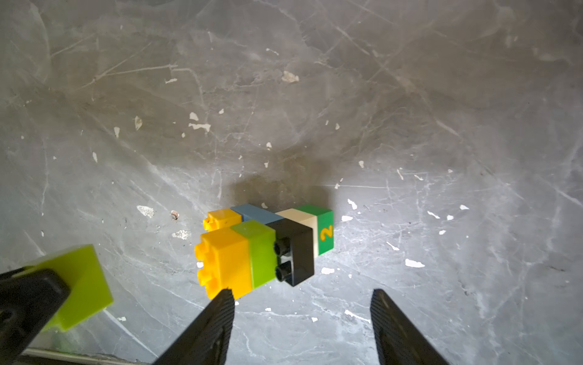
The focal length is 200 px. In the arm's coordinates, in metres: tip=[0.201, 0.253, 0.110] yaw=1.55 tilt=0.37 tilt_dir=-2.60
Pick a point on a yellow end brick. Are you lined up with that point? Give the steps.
Yellow end brick: at (221, 218)
Going straight down, the gripper lands at: (313, 253)
Gap right in the image ≈ -0.076 m
Gap up in the image ≈ 0.012 m
Image right, in the arm's axes = (cos(yaw), sin(yaw)) = (cos(1.55), sin(1.55)) = (0.021, 1.000)
Image up, in the arm's axes = (-sin(yaw), cos(yaw)) = (-1.000, 0.021)
Move = gap right × image right + gap up × image up = -0.076 × (0.021, 1.000) + 0.012 × (-1.000, 0.021) = (-0.014, -0.076) m
New position = tip + move = (0.201, 0.253) + (-0.014, -0.076) = (0.187, 0.177) m
Distance to move = √((-0.014)² + (-0.076)²) = 0.077 m
Lined up (within 0.02 m)? 0.077 ≥ 0.02, so no
